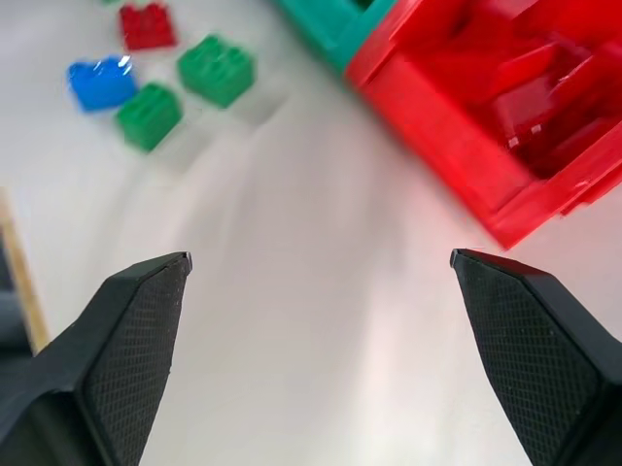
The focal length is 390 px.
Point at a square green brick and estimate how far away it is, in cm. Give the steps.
Location: (217, 70)
Edges: (185, 52), (249, 88)
Apparent span = √((249 − 185)² + (88 − 52)²) = 73 px
Physical span ≈ 4.3 cm
Distance = focal length × physical span / apparent span = 390 × 4.3 / 73 = 23.0 cm
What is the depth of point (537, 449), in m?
0.07
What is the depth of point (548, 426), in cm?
6.5
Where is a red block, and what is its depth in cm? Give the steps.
Location: (146, 26)
Edges: (122, 28), (171, 23)
Apparent span = √((171 − 122)² + (28 − 23)²) = 49 px
Physical span ≈ 3.1 cm
Distance = focal length × physical span / apparent span = 390 × 3.1 / 49 = 24.7 cm
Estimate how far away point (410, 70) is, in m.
0.18
